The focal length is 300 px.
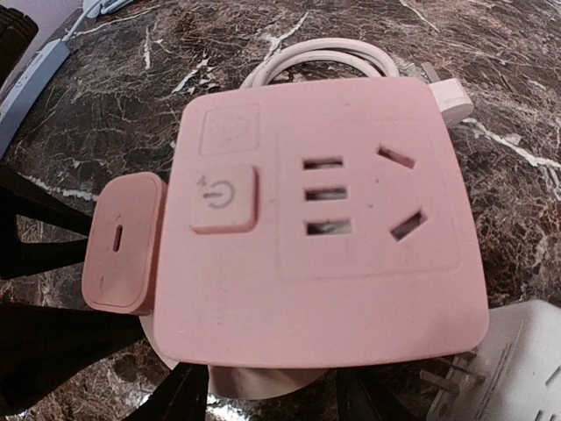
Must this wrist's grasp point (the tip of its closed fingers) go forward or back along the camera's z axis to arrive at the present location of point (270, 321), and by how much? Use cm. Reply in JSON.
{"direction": "back", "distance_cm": 4.0}

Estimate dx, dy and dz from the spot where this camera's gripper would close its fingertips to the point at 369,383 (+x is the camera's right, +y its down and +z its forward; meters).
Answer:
(0.026, -0.006, -0.025)

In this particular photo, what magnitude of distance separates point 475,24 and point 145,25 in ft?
1.06

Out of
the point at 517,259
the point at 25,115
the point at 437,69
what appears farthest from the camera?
the point at 25,115

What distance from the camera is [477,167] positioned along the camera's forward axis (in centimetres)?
13.5

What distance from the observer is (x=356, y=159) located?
0.207 feet

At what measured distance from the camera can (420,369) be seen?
0.353 ft

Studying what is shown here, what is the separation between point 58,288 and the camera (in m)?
0.16

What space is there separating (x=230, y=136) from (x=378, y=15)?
209 millimetres

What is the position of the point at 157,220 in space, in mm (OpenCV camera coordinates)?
(-31, 2, 77)

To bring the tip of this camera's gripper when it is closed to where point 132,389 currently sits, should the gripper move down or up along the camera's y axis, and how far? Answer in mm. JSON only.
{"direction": "down", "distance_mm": 43}

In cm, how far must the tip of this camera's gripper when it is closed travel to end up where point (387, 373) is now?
5.5

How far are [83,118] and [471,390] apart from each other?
1.026 feet

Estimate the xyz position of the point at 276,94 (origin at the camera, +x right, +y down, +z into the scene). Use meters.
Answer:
(0.001, -0.030, 0.073)

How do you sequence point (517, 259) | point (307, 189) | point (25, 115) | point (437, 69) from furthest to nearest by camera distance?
point (25, 115) > point (437, 69) > point (517, 259) > point (307, 189)

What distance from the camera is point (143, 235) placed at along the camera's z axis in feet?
0.25

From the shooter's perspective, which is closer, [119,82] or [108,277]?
[108,277]

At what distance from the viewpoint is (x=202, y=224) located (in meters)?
0.06

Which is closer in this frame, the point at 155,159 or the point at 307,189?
the point at 307,189

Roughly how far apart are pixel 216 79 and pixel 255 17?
0.08 metres

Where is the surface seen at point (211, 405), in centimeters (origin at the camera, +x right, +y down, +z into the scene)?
(-2.9, 9.2, 12.0)

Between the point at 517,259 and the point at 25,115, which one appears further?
the point at 25,115

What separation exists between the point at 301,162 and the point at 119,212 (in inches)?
2.18

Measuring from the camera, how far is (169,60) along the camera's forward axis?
0.732 ft

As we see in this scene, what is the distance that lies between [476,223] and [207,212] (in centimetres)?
13.1

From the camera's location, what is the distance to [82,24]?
334 mm

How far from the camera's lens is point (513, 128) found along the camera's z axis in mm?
138
